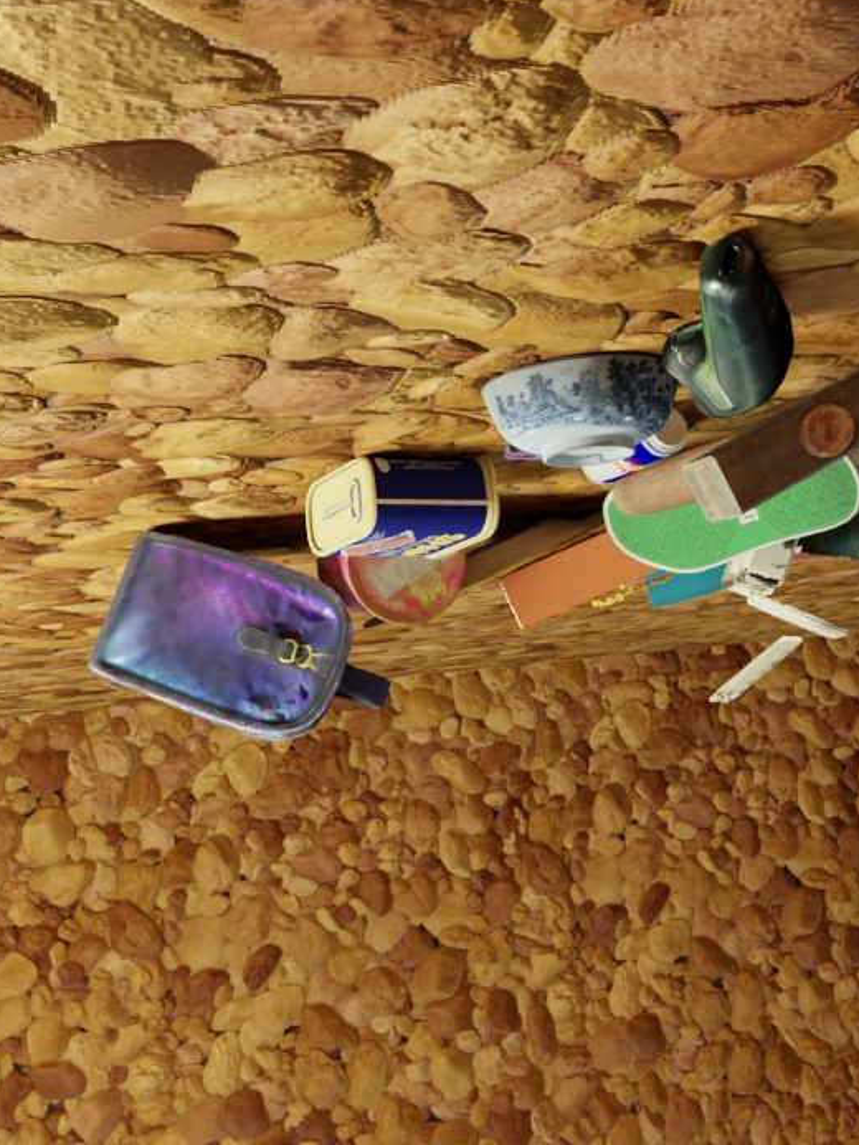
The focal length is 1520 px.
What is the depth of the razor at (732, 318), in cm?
71.3
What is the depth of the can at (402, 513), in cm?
103.8
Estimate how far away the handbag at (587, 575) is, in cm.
124.6
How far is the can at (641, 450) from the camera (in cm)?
98.2
